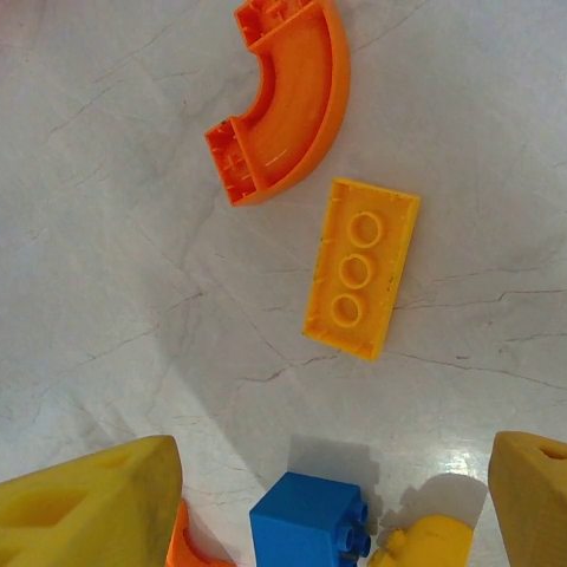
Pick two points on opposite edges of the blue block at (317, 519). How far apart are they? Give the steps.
Real size ≈ 5.0 cm
Endpoints: (251, 519), (367, 519)
Size in the image = 367 - 251 = 116 px
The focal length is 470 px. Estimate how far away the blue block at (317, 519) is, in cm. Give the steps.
Distance from the camera = focal length * real size / size in the image = 470 * 5.0 / 116 = 20.3 cm
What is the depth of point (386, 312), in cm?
17.3
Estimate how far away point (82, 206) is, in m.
0.251
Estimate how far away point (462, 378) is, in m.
0.176
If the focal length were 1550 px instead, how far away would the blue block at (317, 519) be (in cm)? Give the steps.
Distance from the camera = focal length * real size / size in the image = 1550 * 5.0 / 116 = 66.8 cm
